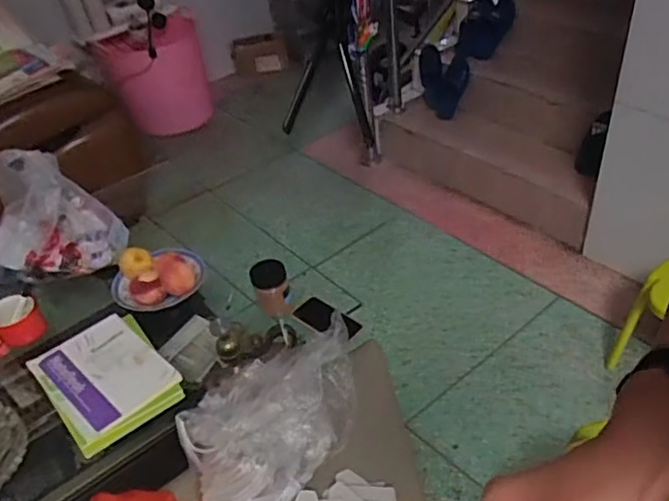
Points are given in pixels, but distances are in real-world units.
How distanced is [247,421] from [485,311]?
128.6cm

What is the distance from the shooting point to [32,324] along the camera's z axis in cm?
141.4

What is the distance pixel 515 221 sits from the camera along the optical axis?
2.654 metres

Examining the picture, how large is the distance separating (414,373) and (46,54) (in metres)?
1.888

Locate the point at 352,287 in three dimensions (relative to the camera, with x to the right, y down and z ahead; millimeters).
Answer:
(74, 144, 2265)

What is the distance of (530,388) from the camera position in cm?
171.5

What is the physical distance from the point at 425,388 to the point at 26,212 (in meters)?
1.214

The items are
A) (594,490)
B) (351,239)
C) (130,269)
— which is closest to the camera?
(594,490)

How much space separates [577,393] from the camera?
5.436ft

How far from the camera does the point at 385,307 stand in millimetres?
2124

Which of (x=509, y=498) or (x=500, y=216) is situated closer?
(x=509, y=498)

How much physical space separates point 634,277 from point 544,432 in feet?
3.163

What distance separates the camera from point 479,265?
2335 millimetres

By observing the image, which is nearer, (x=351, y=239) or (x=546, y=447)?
(x=546, y=447)

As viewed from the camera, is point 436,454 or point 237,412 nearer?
point 237,412

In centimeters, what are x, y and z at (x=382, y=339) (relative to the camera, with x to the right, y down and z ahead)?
(16.6, 30.5, 200.0)

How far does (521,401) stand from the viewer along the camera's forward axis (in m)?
1.685

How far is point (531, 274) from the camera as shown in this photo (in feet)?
7.421

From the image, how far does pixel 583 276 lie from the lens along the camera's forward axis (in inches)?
83.93

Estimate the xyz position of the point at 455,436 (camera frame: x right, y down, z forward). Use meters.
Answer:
(0.341, 0.521, 1.600)

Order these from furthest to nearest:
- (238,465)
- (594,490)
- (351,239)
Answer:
(351,239)
(238,465)
(594,490)

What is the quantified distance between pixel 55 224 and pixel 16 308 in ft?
1.064

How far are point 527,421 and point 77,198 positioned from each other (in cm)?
138.6
